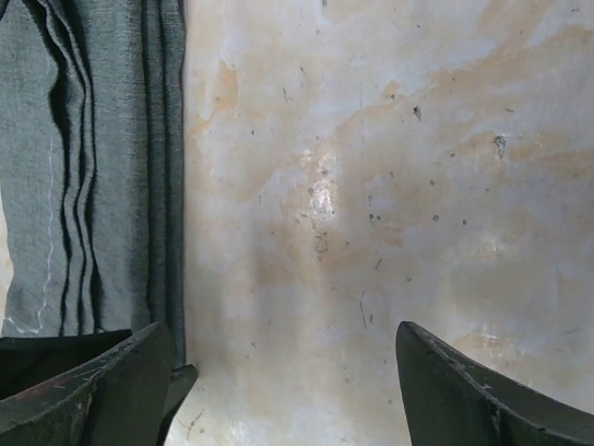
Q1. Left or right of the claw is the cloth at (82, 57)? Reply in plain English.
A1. The cloth at (82, 57) is positioned to the gripper's left.

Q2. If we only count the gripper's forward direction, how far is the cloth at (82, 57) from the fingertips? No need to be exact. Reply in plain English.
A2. The remaining forward travel before the fingers are even with the cloth at (82, 57) is 7 in.

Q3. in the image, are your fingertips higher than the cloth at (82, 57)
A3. No.

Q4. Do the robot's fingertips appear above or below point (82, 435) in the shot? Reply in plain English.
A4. The robot's fingertips appear above point (82, 435) in the shot.

